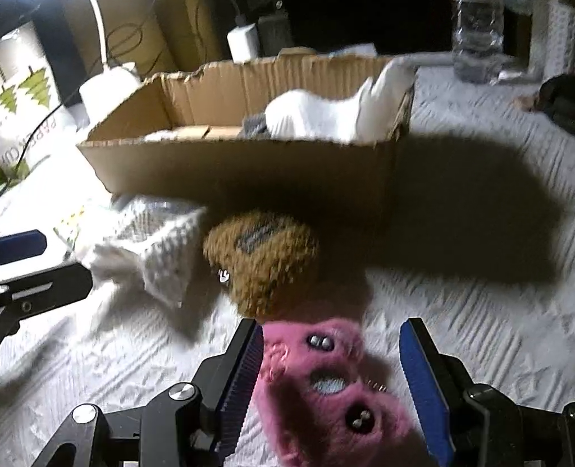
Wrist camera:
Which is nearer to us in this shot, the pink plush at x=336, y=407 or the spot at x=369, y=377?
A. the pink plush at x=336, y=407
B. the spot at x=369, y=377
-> A
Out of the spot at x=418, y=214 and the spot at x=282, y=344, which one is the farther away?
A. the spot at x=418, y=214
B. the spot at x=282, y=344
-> A
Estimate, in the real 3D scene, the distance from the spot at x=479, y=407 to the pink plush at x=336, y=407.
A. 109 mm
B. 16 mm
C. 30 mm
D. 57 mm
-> D
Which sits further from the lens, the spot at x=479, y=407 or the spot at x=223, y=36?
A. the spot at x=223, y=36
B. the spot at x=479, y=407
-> A
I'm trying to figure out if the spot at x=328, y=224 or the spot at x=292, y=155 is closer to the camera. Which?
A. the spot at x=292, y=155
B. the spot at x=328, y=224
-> A
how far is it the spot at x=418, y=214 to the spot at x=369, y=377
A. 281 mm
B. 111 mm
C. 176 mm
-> B
